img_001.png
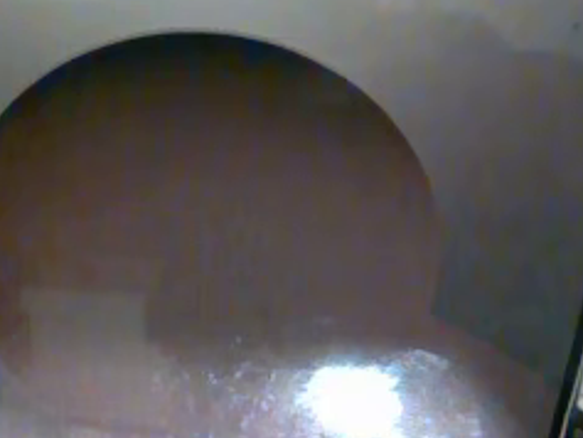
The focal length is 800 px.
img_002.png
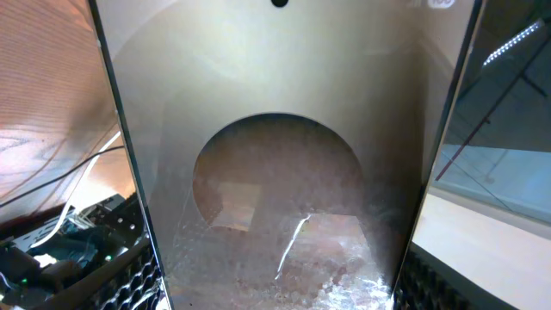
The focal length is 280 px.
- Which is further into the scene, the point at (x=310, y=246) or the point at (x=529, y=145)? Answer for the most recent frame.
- the point at (x=529, y=145)
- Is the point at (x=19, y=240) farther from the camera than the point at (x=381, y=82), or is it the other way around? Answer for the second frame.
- the point at (x=19, y=240)
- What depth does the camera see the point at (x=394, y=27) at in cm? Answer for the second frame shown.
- 6.1 cm
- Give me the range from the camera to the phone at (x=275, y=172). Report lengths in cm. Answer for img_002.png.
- 7.8 cm
